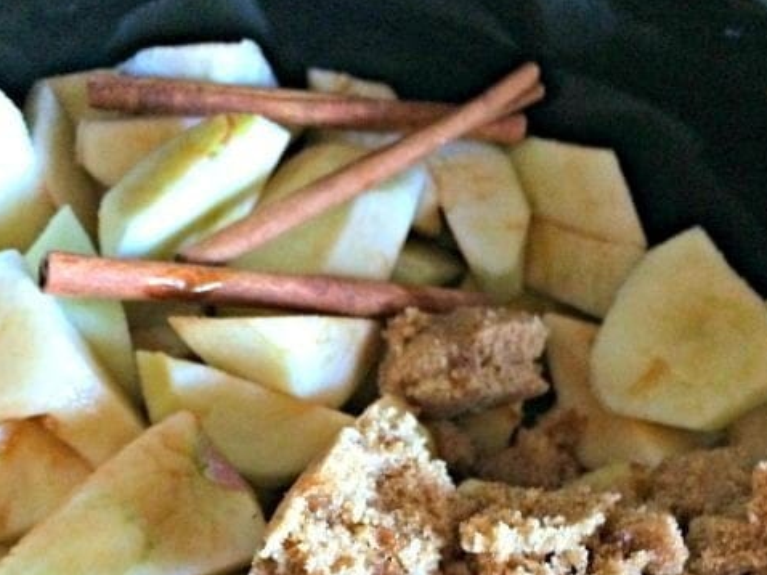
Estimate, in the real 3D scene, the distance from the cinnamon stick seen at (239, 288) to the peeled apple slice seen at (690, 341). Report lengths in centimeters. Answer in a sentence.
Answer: It comes to 8.1 cm.
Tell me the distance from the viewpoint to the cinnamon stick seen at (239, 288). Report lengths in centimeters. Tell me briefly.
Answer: 32.5 cm, roughly.
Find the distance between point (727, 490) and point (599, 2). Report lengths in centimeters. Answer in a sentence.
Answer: They're about 9.3 cm apart.
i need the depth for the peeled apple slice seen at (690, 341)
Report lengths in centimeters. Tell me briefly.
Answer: About 33.0 cm from the camera.
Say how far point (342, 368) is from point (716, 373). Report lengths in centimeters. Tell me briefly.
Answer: Looks like 6.7 cm.
